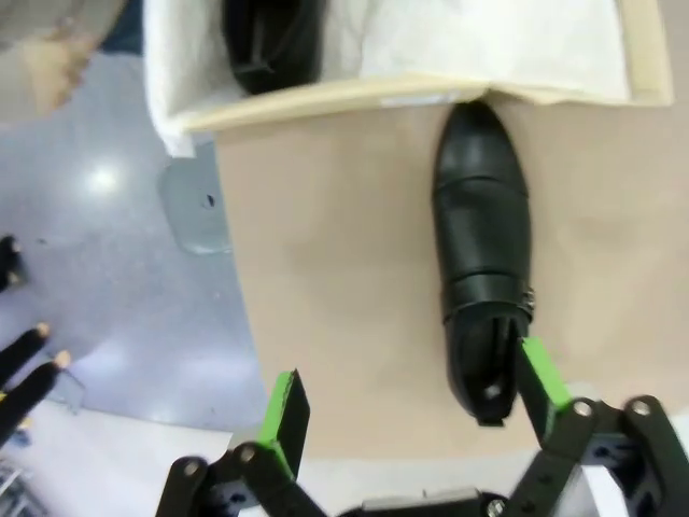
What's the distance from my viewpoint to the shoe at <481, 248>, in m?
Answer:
0.288m
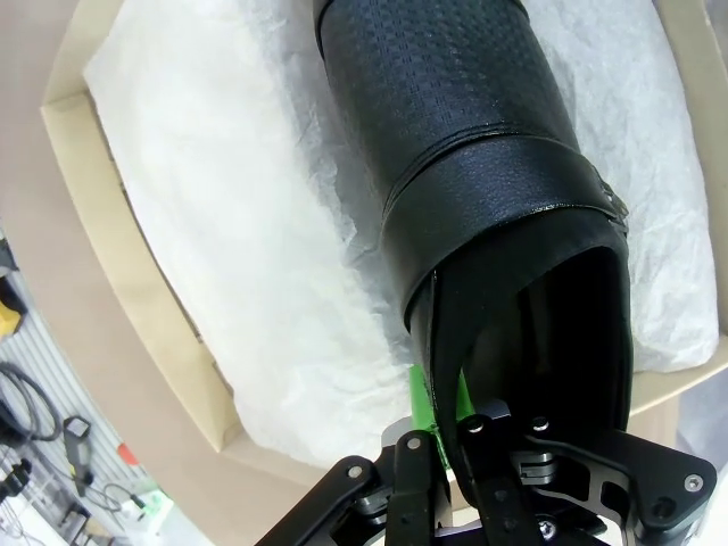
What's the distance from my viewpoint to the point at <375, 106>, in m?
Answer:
0.111m
